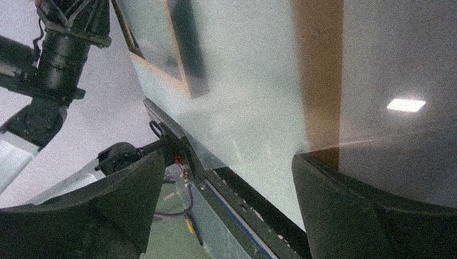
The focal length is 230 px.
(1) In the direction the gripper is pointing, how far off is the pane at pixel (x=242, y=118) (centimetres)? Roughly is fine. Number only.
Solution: 5
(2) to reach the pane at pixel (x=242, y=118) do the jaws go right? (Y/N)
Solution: Y
